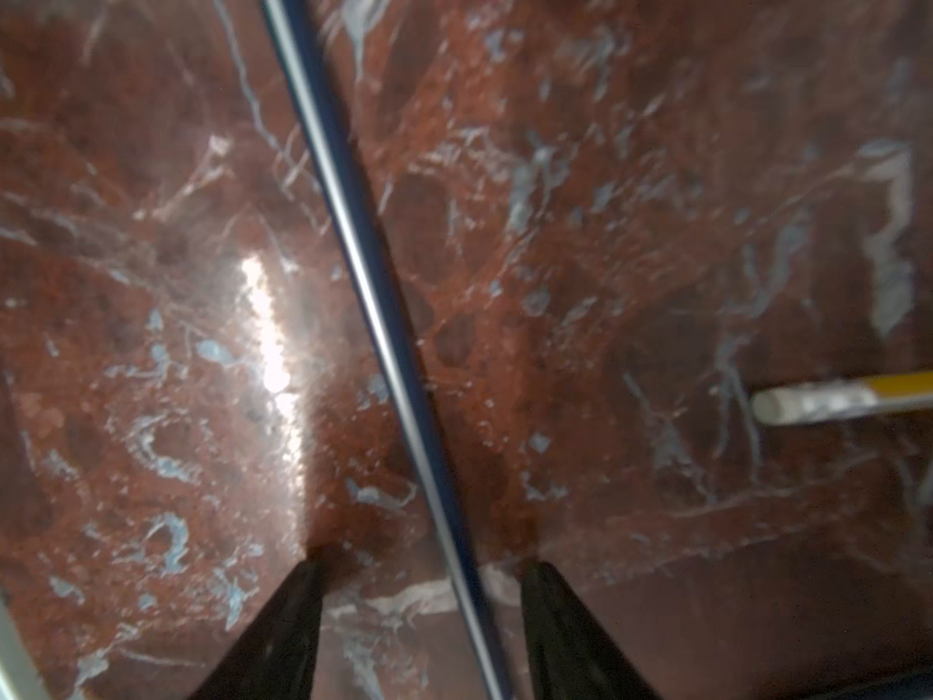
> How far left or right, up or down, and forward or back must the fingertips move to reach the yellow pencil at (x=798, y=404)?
Right by 0.078 m / up by 0.042 m / forward by 0.006 m
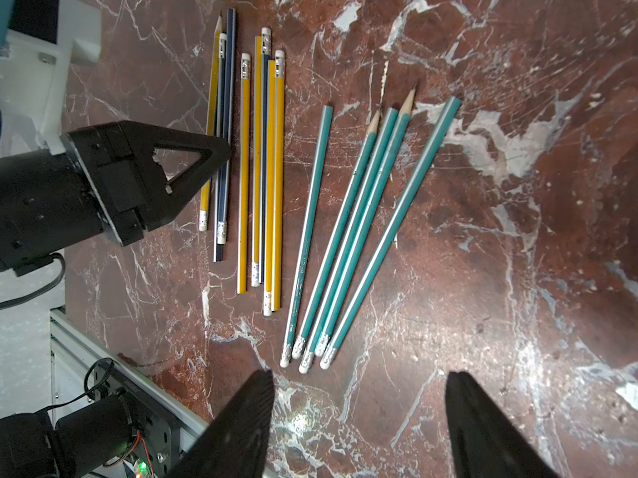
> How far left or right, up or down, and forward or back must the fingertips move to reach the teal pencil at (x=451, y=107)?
Right by 0.049 m / up by 0.060 m / forward by 0.109 m
